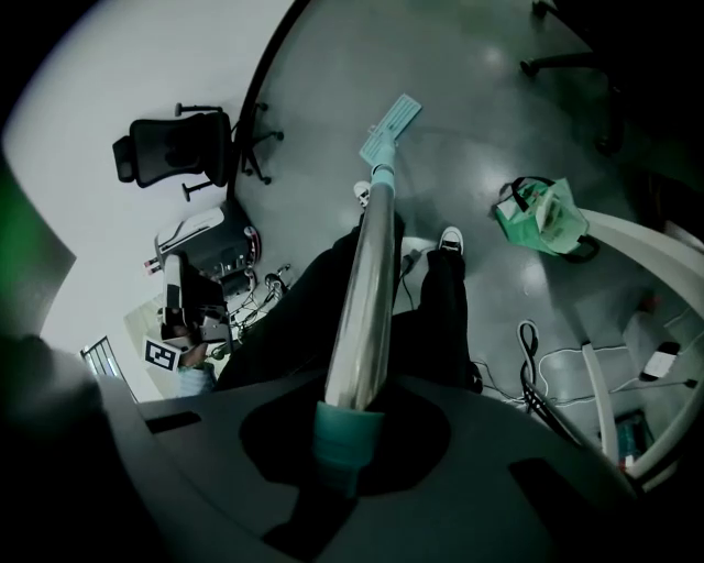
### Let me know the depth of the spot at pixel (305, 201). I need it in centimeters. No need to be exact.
107

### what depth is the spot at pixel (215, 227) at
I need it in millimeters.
1427

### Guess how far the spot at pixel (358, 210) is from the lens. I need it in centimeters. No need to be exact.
88

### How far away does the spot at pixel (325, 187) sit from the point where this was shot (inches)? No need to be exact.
36

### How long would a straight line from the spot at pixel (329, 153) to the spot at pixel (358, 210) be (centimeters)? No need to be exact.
38

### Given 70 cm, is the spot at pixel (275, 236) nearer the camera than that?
no

